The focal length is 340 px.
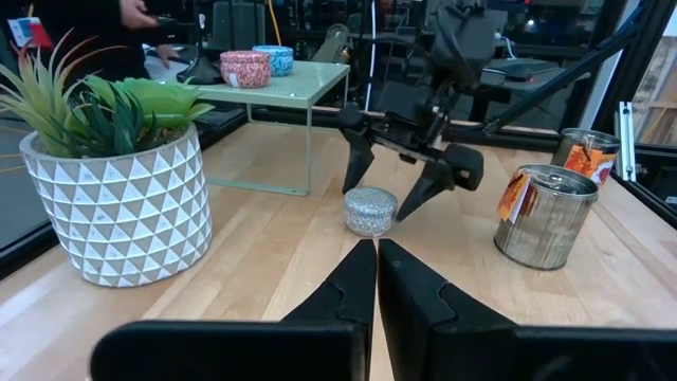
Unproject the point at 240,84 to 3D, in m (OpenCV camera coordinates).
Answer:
(-0.126, -0.138, 0.428)

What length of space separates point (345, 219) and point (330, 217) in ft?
0.10

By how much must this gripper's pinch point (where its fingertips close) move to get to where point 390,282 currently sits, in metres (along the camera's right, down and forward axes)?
(0.002, 0.002, -0.027)

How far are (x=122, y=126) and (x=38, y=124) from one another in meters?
0.06

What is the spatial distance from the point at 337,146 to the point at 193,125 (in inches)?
14.22

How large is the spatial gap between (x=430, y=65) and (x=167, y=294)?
13.03 inches

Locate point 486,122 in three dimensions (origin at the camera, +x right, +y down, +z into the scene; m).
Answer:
(0.289, -0.144, 0.681)

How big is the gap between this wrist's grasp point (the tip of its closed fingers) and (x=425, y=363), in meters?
0.05

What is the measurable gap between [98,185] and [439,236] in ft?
1.08

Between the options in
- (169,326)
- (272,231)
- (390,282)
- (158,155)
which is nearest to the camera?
(169,326)

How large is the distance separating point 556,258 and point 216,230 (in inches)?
14.30

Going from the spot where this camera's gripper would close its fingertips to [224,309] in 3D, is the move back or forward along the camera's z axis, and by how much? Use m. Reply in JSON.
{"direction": "forward", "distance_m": 0.173}

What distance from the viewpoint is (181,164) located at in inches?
11.32

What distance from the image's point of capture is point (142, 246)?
0.29 meters

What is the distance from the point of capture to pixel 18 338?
24.9cm

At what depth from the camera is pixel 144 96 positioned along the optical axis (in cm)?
26.4

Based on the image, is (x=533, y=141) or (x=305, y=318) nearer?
(x=305, y=318)

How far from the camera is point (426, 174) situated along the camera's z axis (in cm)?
37.2

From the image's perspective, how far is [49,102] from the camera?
24.4cm

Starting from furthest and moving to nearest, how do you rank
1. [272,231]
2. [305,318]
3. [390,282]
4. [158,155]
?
[272,231] > [158,155] > [390,282] > [305,318]

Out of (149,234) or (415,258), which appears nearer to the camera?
(415,258)

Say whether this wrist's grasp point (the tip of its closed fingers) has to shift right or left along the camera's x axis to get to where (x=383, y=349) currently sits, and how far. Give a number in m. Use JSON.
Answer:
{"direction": "right", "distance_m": 0.021}

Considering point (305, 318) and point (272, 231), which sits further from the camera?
point (272, 231)

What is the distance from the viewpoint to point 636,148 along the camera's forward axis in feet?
2.16

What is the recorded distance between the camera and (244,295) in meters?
0.30

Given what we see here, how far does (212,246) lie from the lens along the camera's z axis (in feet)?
1.18

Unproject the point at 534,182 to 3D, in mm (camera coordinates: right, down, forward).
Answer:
(187, -12, 329)
